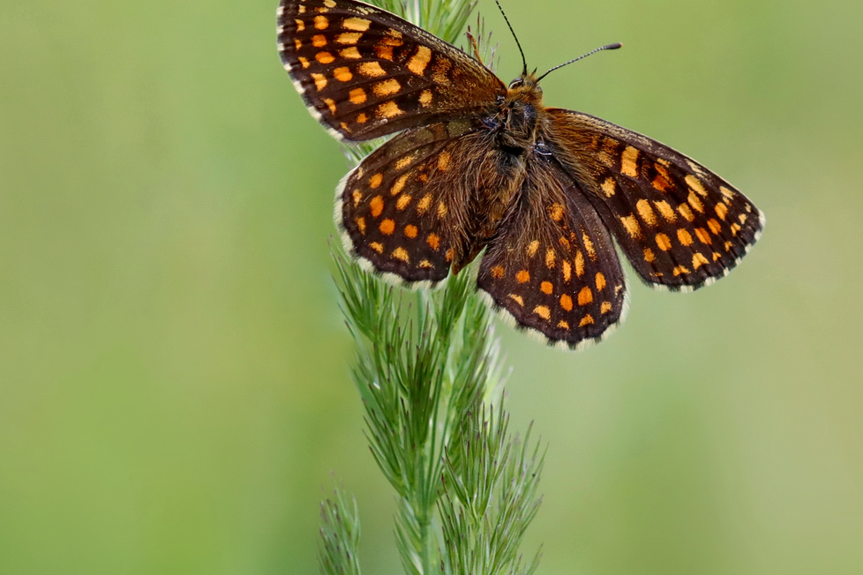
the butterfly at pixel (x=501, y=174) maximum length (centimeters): 3.5
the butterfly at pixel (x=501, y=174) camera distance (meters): 0.076
